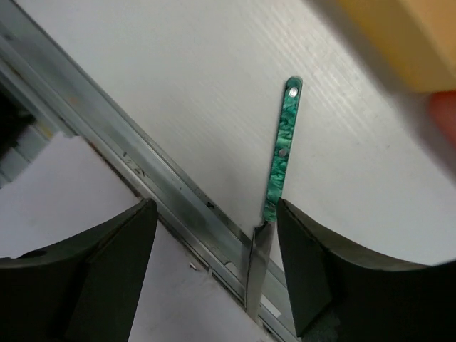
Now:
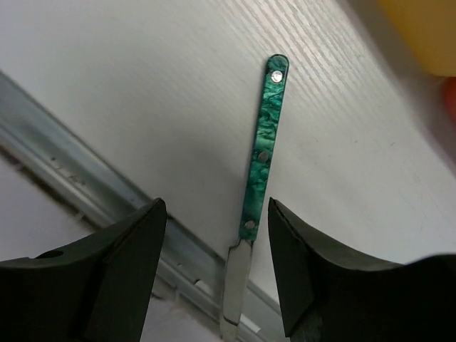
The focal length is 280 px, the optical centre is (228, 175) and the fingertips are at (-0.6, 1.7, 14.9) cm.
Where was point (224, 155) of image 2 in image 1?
[253, 151]
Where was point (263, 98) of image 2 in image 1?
[283, 108]
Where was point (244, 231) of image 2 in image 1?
[267, 213]
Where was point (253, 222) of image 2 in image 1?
[274, 206]
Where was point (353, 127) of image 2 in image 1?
[355, 132]
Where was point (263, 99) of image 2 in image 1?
[283, 109]
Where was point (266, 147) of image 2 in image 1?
[284, 145]
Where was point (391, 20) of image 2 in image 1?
[379, 52]
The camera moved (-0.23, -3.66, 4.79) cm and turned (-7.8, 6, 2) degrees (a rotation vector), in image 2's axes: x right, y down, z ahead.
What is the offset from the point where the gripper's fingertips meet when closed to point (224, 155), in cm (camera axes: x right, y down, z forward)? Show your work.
Match in image 1: (253, 151)
Lens distortion: small
Corrected for the turn = (253, 151) rotated by (7.8, -6, -2) degrees = (222, 112)
Disparity in y = 112 − 155 = -43 px
Pixels from centre = 112 − 175 = -63 px
Depth = (focal length × move down − pixels from centre × move ahead) / disparity = (280 × (-3.66) − (-63) × 4.79) / (-43) = (-1024.8 − (-301.77)) / (-43) = -723.03 / (-43) = 16.8 cm
Right of the camera = (x − centre x) × depth / focal length = (224 − 228) × 16.8 / 280 = -0.2 cm
Down from the camera = (y − centre y) × depth / focal length = (155 − 175) × 16.8 / 280 = -1.2 cm
Offset = (right, down, depth) − fingertips = (-0.2, -1.2, 16.8) − (-0.6, 1.7, 14.9) = (0.4, -2.9, 1.9) cm
Is that point where the fingertips would close? no
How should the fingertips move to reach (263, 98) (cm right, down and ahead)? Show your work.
Match in image 1: (283, 108)
Lens distortion: small
Corrected for the turn = (283, 108) rotated by (7.8, -6, -2) degrees = (252, 66)
Disparity in y = 66 − 98 = -32 px
Pixels from centre = 66 − 175 = -109 px
Depth = (focal length × move down − pixels from centre × move ahead) / disparity = (280 × (-3.66) − (-109) × 4.79) / (-32) = (-1024.8 − (-522.11)) / (-32) = -502.69 / (-32) = 15.7 cm
Right of the camera = (x − centre x) × depth / focal length = (263 − 228) × 15.7 / 280 = 2.0 cm
Down from the camera = (y − centre y) × depth / focal length = (98 − 175) × 15.7 / 280 = -4.3 cm
Offset = (right, down, depth) − fingertips = (2.0, -4.3, 15.7) − (-0.6, 1.7, 14.9) = (2.6, -6.0, 0.8) cm
Is that point where the fingertips would close? no
